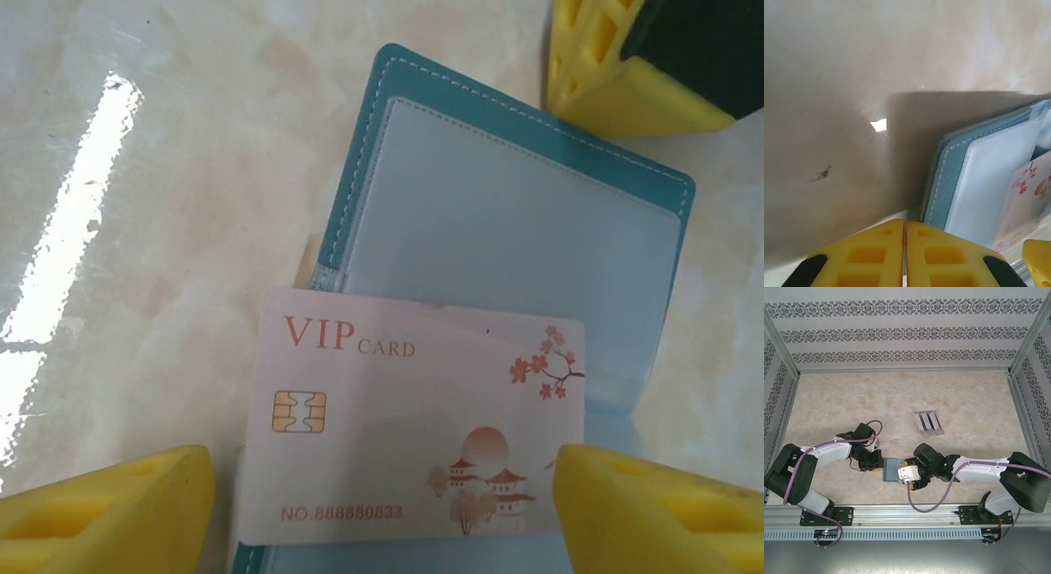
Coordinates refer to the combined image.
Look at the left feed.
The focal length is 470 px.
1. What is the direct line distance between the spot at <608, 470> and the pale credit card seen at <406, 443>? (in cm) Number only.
4.5
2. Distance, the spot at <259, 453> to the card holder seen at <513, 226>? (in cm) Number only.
8.5
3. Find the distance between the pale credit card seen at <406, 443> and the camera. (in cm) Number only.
10.8
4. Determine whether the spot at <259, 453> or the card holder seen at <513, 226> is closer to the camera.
spot at <259, 453>
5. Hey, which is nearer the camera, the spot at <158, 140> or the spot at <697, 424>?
spot at <158, 140>
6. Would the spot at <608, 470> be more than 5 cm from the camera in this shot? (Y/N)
Y
